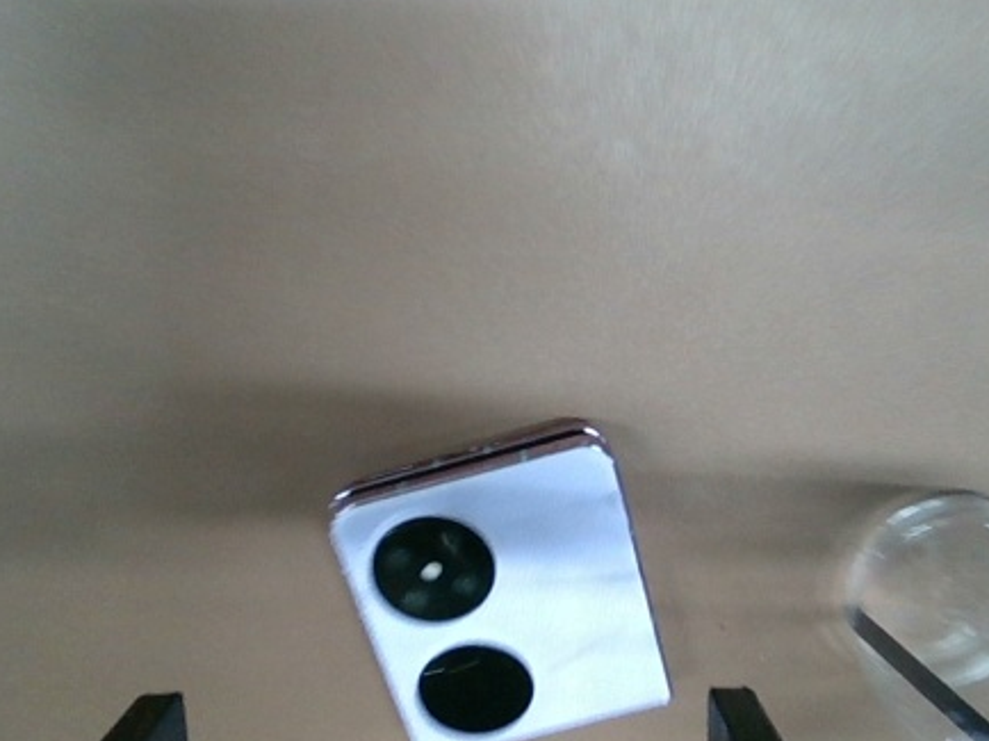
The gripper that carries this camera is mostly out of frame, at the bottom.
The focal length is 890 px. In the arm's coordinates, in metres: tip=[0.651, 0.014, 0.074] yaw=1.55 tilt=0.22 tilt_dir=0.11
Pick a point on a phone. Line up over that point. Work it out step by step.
Phone: at (497, 616)
Going straight down, the gripper lands at: (453, 535)
Offset right in the image ≈ 0.011 m
Offset up in the image ≈ -0.025 m
Image right, in the arm's axes = (cos(yaw), sin(yaw)) = (cos(1.55), sin(1.55)) = (0.021, 1.000)
Image up, in the arm's axes = (-sin(yaw), cos(yaw)) = (-1.000, 0.021)
Move = offset right × image right + offset up × image up = 0.011 × (0.021, 1.000) + (-0.025) × (-1.000, 0.021) = (0.025, 0.010) m
New position = tip + move = (0.651, 0.014) + (0.025, 0.010) = (0.676, 0.024) m
Distance to move = √(0.025² + 0.010²) = 0.027 m
Already lined up (within 0.02 m)? 0.027 ≥ 0.02, so no
